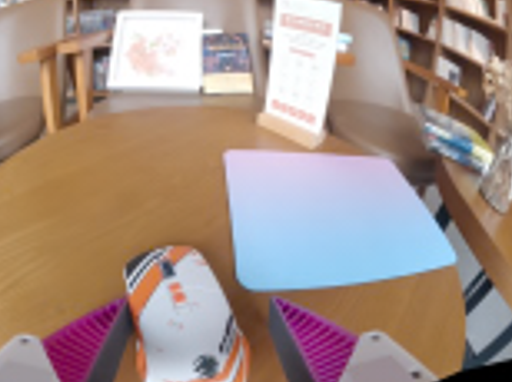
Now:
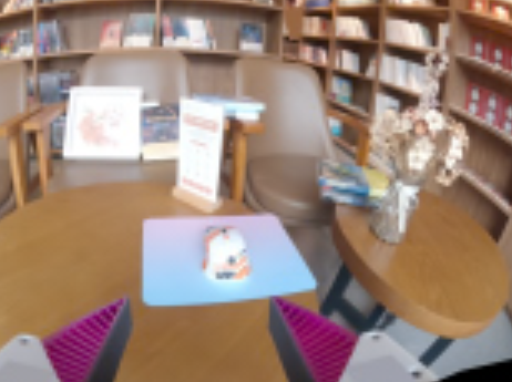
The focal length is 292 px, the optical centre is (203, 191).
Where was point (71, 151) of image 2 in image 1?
[117, 80]
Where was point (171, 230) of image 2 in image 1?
[265, 167]
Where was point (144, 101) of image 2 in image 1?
[205, 28]
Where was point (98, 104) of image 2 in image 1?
[150, 30]
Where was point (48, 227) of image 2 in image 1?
[82, 159]
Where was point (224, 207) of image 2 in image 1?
[327, 144]
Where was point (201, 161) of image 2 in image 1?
[303, 76]
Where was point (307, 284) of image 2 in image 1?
[446, 254]
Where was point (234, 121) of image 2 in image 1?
hidden
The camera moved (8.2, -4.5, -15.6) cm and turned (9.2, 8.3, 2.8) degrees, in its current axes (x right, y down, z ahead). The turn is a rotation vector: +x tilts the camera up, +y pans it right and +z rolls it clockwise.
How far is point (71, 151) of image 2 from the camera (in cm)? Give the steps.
Same point in image 1: (117, 80)
Lens distortion: too large to triangulate
Estimated depth ~ 98.6 cm
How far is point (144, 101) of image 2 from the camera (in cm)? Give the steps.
Same point in image 1: (205, 28)
Lens distortion: too large to triangulate
Estimated depth ~ 109.6 cm
